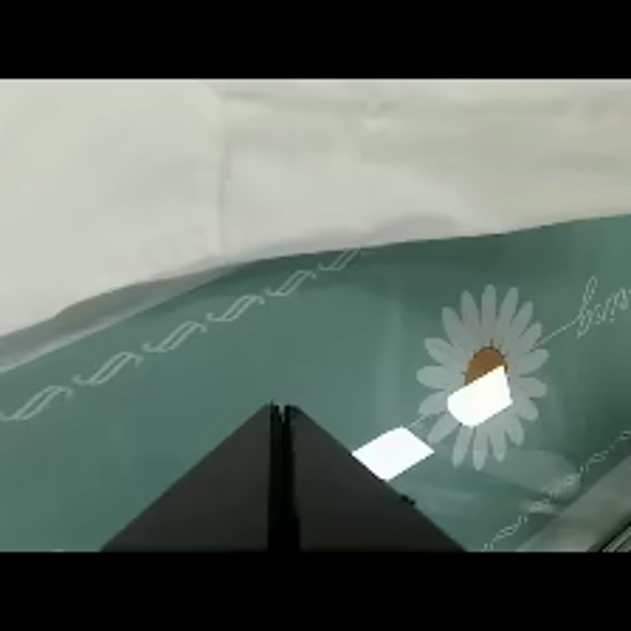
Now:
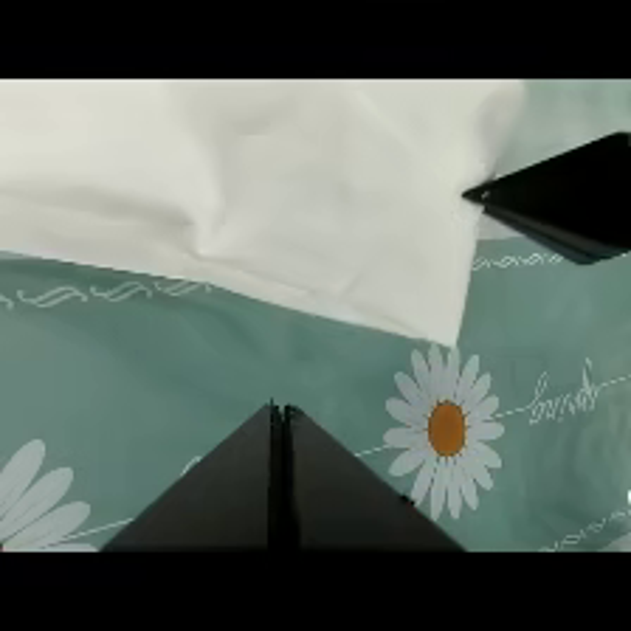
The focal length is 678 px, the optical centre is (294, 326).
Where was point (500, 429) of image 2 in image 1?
[544, 355]
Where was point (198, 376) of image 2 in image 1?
[212, 423]
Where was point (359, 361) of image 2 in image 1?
[383, 343]
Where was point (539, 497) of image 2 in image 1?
[589, 408]
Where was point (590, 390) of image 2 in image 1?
out of view
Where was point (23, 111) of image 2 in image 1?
out of view
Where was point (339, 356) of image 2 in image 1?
[360, 346]
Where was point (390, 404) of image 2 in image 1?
[422, 374]
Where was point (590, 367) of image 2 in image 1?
out of view
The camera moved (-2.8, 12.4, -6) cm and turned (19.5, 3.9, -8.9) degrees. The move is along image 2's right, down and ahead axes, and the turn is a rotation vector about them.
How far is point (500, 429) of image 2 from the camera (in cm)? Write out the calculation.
In image 1: (544, 355)
Lens distortion: small
Without the rotation = (544, 355) rotated by (-19.5, -3.9, 8.9) degrees = (485, 634)
Parallax in y = 634 − 429 = 205 px
Pixels from centre = 634 − 326 = 308 px
Depth = (focal length × move down − pixels from centre × move ahead) / parallax = (678 × 12.4 − 308 × (-6)) / 205 = (8407.2 − (-1848)) / 205 = 10255.2 / 205 = 50.0 cm
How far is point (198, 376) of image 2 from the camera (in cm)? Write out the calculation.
In image 1: (212, 423)
Lens distortion: small
Without the rotation = (212, 423) rotated by (-19.5, -3.9, 8.9) degrees = (117, 663)
Parallax in y = 663 − 376 = 287 px
Pixels from centre = 663 − 326 = 337 px
Depth = (focal length × move down − pixels from centre × move ahead) / parallax = (678 × 12.4 − 337 × (-6)) / 287 = (8407.2 − (-2022)) / 287 = 10429.2 / 287 = 36.3 cm
